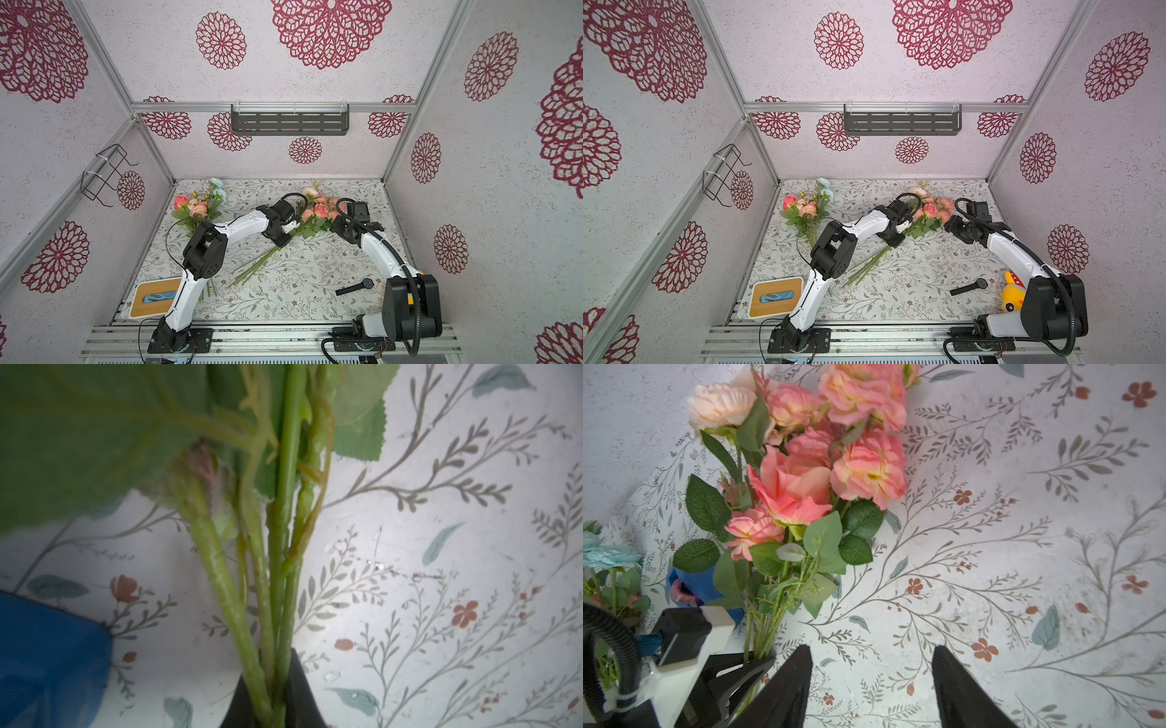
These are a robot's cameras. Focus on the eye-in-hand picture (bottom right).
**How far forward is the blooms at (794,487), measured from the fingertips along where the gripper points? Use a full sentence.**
The axial distance from the jaws to the blooms at (794,487) is 0.099 m.

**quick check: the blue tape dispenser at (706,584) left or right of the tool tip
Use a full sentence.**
Relative to the end effector, the blue tape dispenser at (706,584) falls on the left.

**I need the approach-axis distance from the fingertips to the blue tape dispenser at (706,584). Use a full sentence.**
The remaining forward travel before the fingers are even with the blue tape dispenser at (706,584) is 0.167 m.

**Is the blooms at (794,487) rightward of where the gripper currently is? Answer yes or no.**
No

